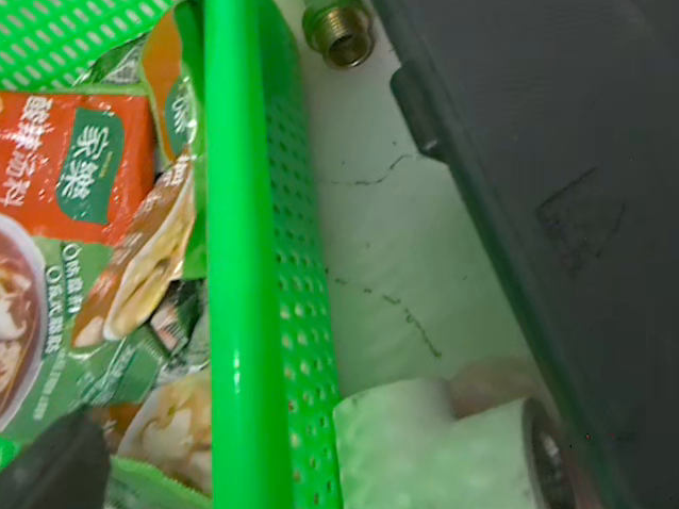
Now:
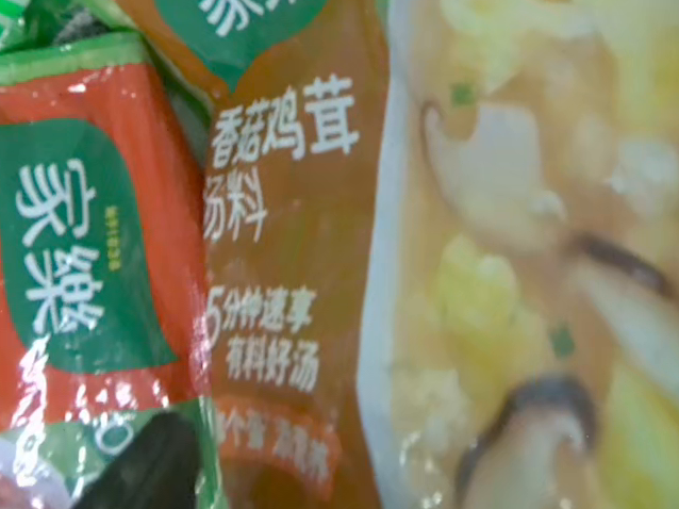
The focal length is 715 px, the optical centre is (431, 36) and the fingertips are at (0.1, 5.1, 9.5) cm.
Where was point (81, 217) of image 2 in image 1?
[98, 151]
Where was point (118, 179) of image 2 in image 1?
[118, 141]
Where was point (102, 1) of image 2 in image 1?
[141, 72]
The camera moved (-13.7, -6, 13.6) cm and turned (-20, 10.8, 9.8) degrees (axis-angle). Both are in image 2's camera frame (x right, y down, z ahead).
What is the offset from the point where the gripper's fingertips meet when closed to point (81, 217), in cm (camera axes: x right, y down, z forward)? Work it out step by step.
In image 1: (98, 151)
Lens distortion: small
Corrected for the turn = (98, 151) rotated by (20, -10.8, -9.8) degrees = (-74, -28)
Parallax in y = -28 - 217 = -245 px
Pixels from centre = -28 - 36 = -64 px
Depth = (focal length · move down - pixels from centre · move ahead) / parallax = (715 · (-6) - (-64) · 13.6) / (-245) = (-4290 - (-870.4)) / (-245) = -3419.6 / (-245) = 14.0 cm
Right of the camera ≈ -6.9 cm
Down from the camera ≈ 3.3 cm
Offset = (right, down, depth) - fingertips = (-6.9, 3.3, 14.0) - (0.1, 5.1, 9.5) = (-7.0, -1.8, 4.5) cm
Is that point where the fingertips would close? no
